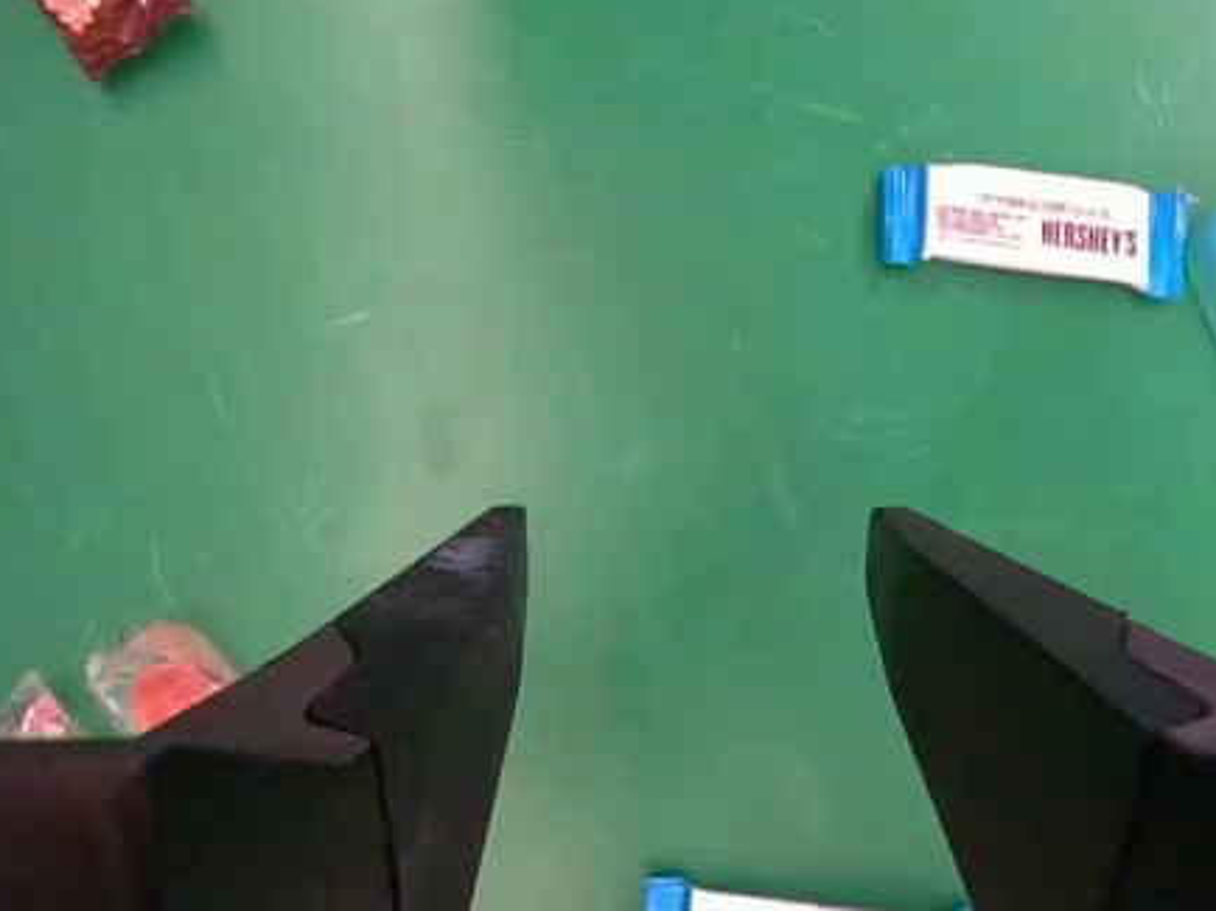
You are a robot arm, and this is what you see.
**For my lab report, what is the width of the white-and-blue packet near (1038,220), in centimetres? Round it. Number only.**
3

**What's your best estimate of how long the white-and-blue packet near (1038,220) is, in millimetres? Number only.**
96

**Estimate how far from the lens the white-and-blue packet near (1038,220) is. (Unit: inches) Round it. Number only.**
11

